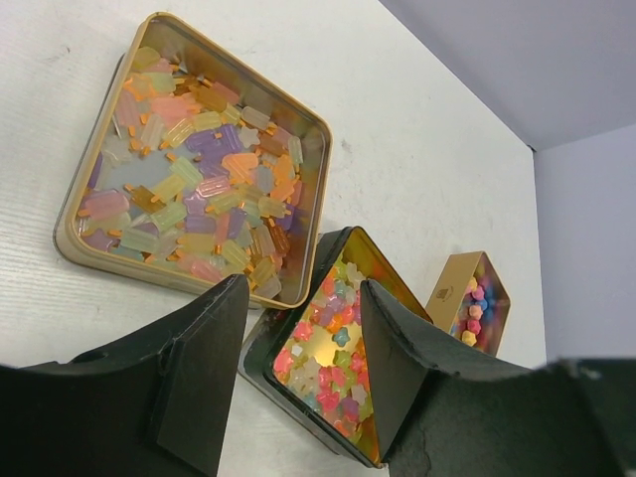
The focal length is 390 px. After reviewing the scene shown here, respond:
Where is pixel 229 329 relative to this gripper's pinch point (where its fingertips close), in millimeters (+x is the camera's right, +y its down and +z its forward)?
(-22, 10, -27)

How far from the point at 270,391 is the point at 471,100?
2.153ft

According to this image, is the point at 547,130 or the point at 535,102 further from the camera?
the point at 547,130

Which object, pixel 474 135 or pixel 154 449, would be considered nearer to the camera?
pixel 154 449

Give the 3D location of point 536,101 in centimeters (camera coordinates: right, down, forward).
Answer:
(44.5, -28.5, 78.2)

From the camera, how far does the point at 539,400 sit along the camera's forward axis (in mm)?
36

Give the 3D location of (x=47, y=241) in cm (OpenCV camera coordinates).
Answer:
(-17.8, -0.1, 25.6)

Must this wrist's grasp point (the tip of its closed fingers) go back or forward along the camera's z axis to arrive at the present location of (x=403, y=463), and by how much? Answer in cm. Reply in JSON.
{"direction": "back", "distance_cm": 6.9}

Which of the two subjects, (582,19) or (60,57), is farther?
(582,19)

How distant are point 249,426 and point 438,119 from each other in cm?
53.5

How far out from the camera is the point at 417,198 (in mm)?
561

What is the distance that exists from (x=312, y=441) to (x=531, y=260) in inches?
25.70

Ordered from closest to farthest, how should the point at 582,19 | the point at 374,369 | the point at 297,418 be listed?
the point at 374,369 → the point at 297,418 → the point at 582,19

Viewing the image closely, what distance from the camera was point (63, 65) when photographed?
277 millimetres

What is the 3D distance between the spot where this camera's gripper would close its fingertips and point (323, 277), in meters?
0.194

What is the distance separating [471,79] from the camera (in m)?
0.733

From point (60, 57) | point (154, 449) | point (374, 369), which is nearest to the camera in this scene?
point (154, 449)

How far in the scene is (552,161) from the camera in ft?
3.069

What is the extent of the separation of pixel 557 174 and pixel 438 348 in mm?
1017

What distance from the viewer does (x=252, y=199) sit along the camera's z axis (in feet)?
1.163

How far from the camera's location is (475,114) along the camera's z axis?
2.420 feet

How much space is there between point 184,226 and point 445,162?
1.524 ft

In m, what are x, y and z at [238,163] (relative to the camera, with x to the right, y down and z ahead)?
(-0.069, -0.072, 0.352)

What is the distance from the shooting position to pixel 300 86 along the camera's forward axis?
1.424ft

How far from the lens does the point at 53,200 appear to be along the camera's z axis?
0.261 metres

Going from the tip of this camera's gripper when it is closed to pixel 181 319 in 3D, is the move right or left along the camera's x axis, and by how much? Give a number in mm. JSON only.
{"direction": "left", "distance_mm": 29}

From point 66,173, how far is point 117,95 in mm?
69
